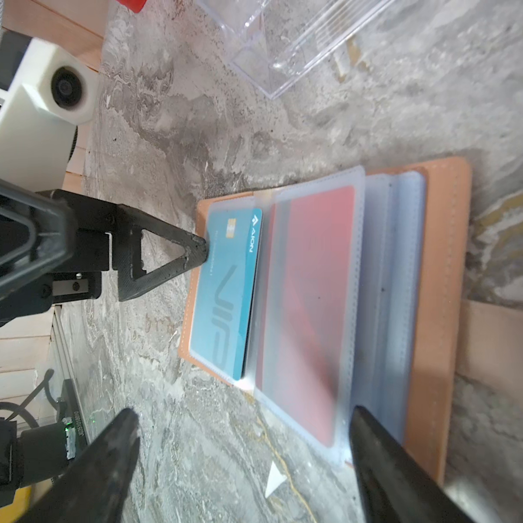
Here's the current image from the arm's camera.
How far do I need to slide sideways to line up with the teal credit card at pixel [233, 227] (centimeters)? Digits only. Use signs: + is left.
0.8
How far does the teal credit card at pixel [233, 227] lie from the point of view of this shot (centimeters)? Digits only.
17.3
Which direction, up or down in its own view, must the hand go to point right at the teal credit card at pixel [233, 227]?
up
